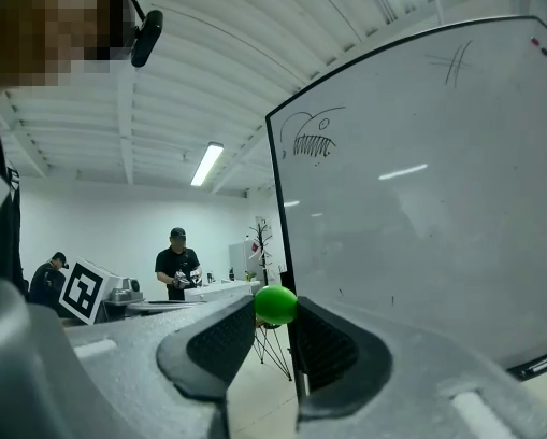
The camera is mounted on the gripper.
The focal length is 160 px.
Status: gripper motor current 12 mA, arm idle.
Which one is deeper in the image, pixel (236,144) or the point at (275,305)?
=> Between the point at (275,305) and pixel (236,144), the more distant from the lens is pixel (236,144).
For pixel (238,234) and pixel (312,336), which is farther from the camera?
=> Comparing pixel (312,336) and pixel (238,234), the more distant object is pixel (238,234).
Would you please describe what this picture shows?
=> A gripper holds a small green round object near a large whiteboard with marker drawings, while two people in dark clothes are in the room behind.
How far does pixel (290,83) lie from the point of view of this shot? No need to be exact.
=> As far as I can tell, pixel (290,83) is 1.5 m from the camera.
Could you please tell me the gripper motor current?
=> It is 12 mA.
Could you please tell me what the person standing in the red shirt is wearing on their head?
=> The shirt is black; they're wearing a dark cap.
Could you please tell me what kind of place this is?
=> It is a bright indoor workspace with white walls and a white ceiling.
